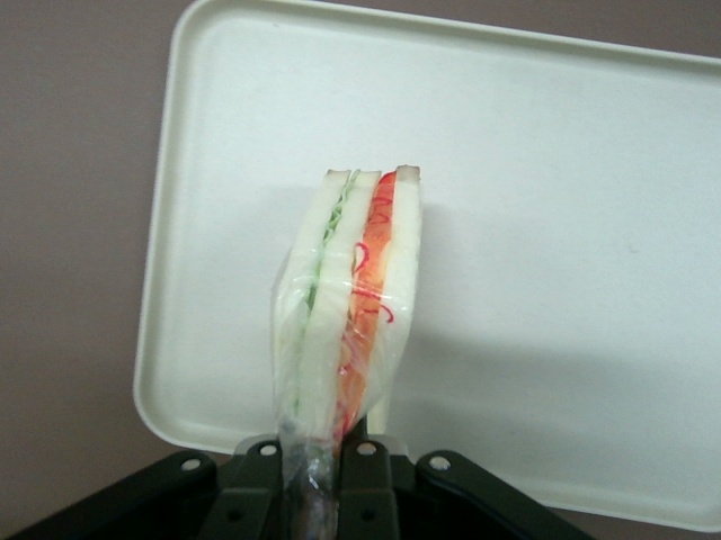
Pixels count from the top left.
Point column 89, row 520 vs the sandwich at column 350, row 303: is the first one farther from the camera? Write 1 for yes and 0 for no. 0
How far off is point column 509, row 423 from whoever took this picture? Approx. 0.266 m
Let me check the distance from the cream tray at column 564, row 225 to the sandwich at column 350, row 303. Approx. 0.175 m
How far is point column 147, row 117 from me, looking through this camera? Approx. 0.261 m
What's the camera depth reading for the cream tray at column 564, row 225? Approx. 0.256 m
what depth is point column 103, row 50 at Approx. 0.259 m
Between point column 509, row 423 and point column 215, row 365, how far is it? Approx. 0.184 m
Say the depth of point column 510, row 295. Approx. 0.260 m
